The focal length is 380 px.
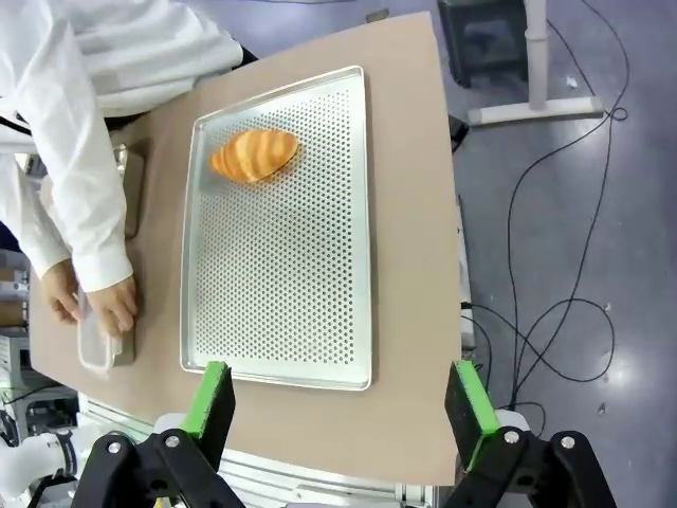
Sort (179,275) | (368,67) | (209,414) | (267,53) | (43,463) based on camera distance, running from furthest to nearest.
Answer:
(267,53)
(43,463)
(179,275)
(368,67)
(209,414)

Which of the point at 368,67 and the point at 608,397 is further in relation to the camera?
the point at 608,397

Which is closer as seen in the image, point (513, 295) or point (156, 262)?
point (156, 262)

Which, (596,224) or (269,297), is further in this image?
(596,224)

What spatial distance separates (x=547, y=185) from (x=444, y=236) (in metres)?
0.96

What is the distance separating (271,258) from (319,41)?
0.33 metres

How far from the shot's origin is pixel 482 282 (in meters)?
1.21

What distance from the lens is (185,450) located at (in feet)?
0.29

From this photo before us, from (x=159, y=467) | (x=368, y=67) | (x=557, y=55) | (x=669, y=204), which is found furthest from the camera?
(x=557, y=55)

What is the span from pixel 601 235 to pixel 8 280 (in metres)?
3.01

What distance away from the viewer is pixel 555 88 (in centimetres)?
113.0

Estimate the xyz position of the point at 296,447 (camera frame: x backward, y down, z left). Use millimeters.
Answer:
(-454, 239, 55)

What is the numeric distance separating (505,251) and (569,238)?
22.7cm

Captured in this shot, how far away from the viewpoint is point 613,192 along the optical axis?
3.401 feet

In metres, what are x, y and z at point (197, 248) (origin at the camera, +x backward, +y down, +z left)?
(-0.563, -0.021, 0.218)

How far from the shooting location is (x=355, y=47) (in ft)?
1.59

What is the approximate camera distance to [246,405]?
0.49 m

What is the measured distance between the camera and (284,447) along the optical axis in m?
0.46

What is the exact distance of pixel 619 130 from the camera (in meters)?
1.03

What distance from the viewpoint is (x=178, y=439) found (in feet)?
0.30

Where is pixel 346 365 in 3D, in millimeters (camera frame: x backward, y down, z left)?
(-435, 121, -8)

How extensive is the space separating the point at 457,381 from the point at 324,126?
43.3cm

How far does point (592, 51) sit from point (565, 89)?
0.782 feet
